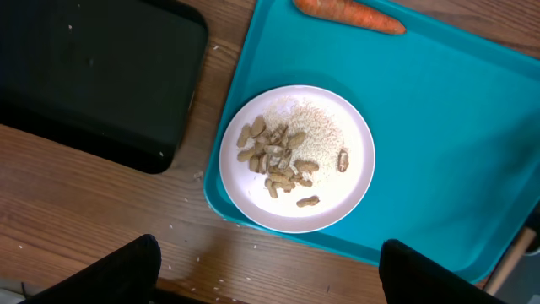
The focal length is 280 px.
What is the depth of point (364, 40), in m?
0.309
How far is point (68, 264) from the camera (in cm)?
39.7
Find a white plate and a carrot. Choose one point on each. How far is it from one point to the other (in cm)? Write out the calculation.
White plate: at (276, 214), depth ~ 36.4 cm
Carrot: at (346, 12), depth ~ 28.1 cm
Difference in the image plane ~ 23.7 cm
Depth difference = 36.4 - 28.1 = 8.3 cm
Distance = sqrt(difference in the image plane**2 + depth difference**2) = sqrt(23.7**2 + 8.3**2) = 25.1 cm
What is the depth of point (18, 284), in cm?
40.7
